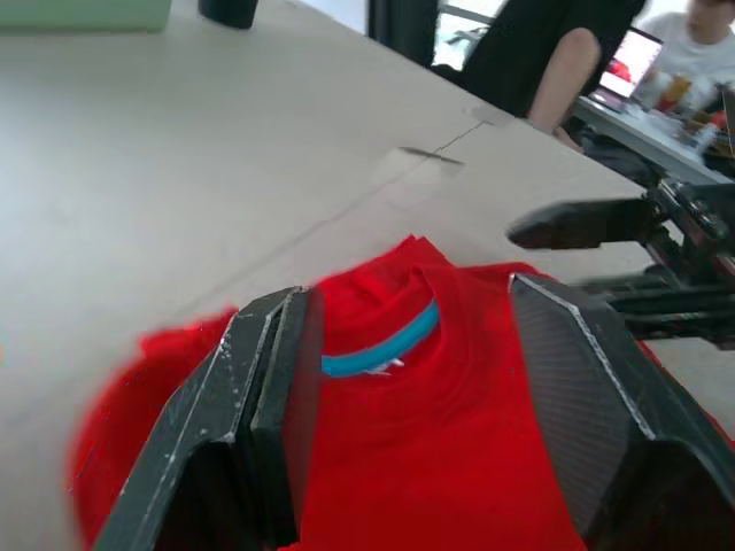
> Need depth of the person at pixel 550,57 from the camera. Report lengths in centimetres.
Roughly 89.3 centimeters
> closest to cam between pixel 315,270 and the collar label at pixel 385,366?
The collar label at pixel 385,366
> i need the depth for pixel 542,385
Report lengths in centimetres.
Roughly 8.2 centimeters
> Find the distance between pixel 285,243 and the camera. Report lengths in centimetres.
Roughly 22.7 centimeters
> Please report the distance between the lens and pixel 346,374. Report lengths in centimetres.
Roughly 17.4 centimeters
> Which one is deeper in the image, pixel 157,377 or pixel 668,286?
Pixel 668,286
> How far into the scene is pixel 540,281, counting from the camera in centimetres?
Roughly 9.1 centimeters
